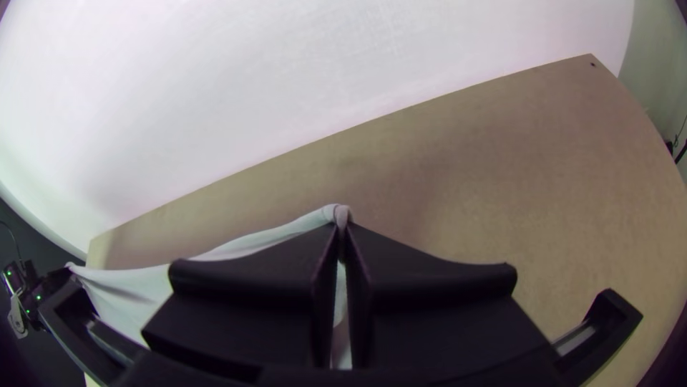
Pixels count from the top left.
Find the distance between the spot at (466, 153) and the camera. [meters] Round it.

Roughly 0.17 m from the viewpoint.

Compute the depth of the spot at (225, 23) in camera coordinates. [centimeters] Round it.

About 16 cm from the camera.

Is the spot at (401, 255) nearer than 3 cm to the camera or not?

no

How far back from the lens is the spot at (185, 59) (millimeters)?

I'd say 175 mm.

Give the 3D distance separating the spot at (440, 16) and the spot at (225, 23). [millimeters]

About 183 mm apart.

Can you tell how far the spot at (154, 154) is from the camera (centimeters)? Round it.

It's about 25 cm away.

